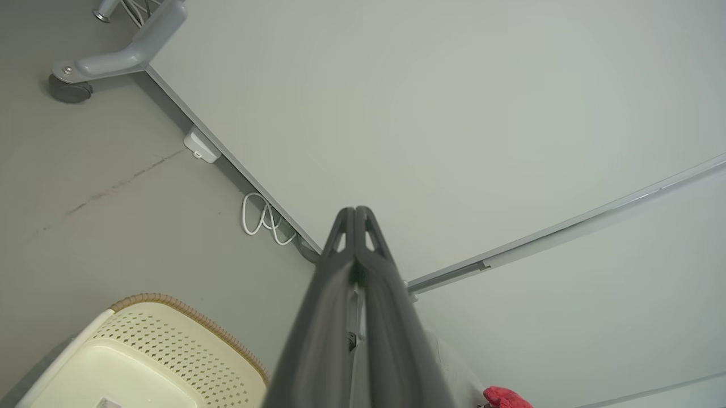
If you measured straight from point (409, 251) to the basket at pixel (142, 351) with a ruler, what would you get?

27 in.

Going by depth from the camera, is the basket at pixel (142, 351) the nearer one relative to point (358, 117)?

Yep.

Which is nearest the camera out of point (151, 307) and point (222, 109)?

Point (151, 307).

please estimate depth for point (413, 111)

25 in.

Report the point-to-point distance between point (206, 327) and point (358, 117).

20 in.

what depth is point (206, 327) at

16 in.

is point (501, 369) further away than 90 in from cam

Nope.

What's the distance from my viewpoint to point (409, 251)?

34 in.

